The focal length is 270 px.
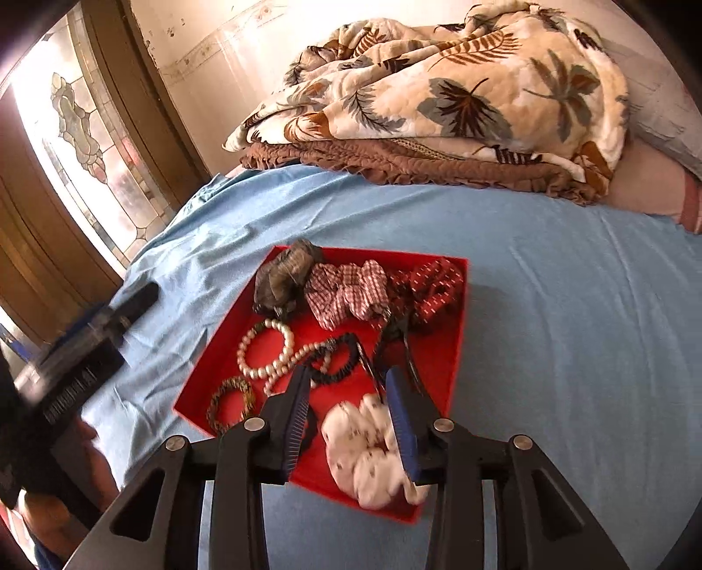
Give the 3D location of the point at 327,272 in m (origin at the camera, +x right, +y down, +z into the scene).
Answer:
(-0.018, -0.029, 0.259)

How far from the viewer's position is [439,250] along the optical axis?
31.0cm

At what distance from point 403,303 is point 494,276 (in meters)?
0.120

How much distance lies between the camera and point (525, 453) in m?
0.058

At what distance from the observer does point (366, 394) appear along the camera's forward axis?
218 millimetres

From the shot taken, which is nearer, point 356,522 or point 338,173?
point 356,522

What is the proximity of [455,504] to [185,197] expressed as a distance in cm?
123.2

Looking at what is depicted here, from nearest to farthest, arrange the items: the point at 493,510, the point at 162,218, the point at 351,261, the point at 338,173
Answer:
the point at 493,510 → the point at 351,261 → the point at 338,173 → the point at 162,218

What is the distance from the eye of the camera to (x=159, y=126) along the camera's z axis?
70.0 cm

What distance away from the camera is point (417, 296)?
9.44 inches

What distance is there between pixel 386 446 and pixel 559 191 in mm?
468

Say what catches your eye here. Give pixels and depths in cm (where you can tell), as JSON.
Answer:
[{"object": "red tray", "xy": [443, 350], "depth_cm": 22.3}, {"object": "window", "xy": [83, 131]}, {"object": "white scrunchie", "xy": [373, 456], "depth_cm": 15.6}]

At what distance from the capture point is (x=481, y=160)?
0.354 m

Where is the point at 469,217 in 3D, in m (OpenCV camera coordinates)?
(0.173, -0.120, 0.337)

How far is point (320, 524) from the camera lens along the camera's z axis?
6.05 inches

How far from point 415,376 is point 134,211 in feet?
3.565

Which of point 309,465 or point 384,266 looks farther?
point 384,266

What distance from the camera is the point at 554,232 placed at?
27.9 centimetres
